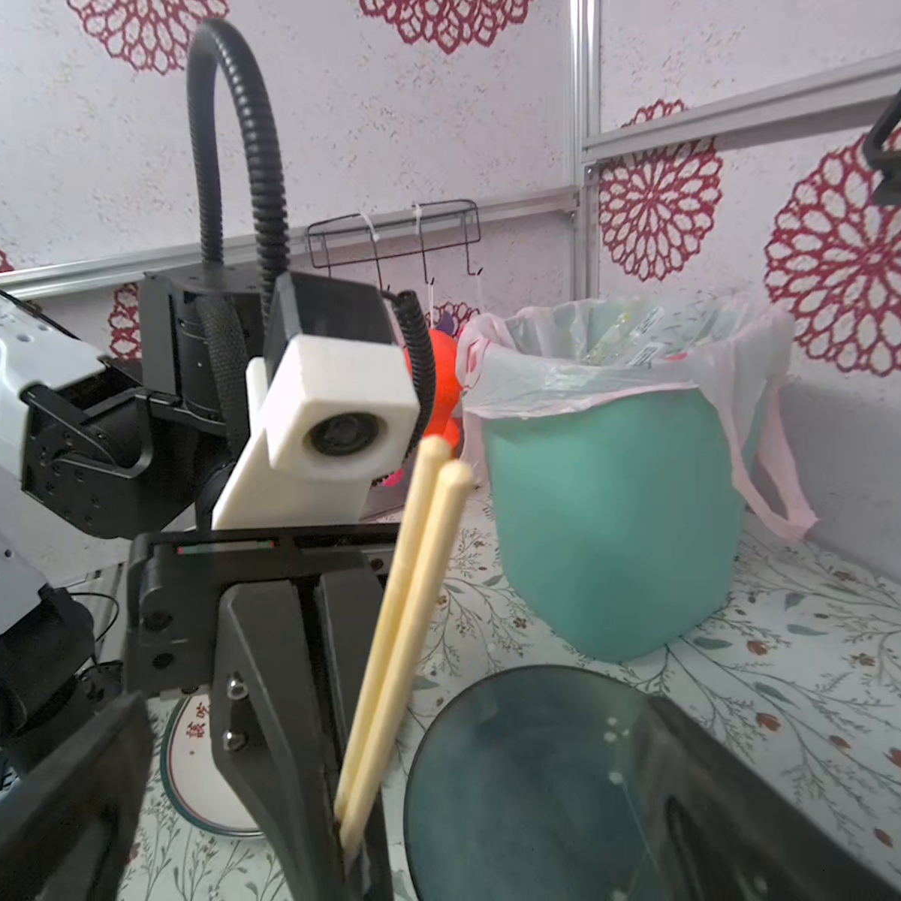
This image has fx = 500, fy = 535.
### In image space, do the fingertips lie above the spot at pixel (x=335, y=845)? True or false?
True.

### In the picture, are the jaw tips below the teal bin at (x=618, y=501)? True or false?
True.

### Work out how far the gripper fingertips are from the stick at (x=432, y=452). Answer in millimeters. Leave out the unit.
55

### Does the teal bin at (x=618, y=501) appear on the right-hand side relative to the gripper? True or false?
True.

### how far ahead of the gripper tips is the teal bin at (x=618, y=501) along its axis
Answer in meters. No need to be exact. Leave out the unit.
0.26

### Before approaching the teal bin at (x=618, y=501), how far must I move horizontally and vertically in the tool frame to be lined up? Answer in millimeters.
right 166 and down 119

